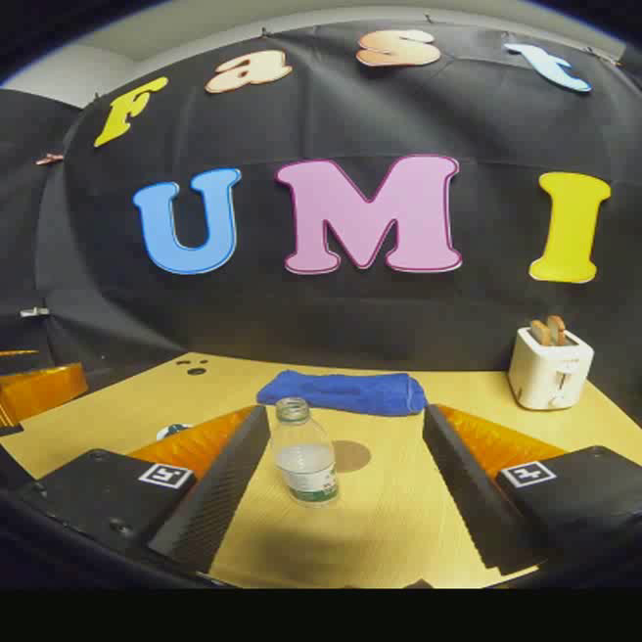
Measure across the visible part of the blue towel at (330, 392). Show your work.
True size ≈ 37.5 cm
Edge pixels: (259, 391), (424, 395)
Size in pixels = sqrt((424 - 259)^2 + (395 - 391)^2) = 165 px
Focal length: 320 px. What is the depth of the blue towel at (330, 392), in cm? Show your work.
Distance from the camera = focal length * true size / size in pixels = 320 * 37.5 / 165 = 72.7 cm
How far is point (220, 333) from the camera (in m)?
0.864
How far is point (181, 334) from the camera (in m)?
0.887
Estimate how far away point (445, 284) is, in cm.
70.7
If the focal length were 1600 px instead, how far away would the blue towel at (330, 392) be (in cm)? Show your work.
Distance from the camera = focal length * true size / size in pixels = 1600 * 37.5 / 165 = 363.6 cm
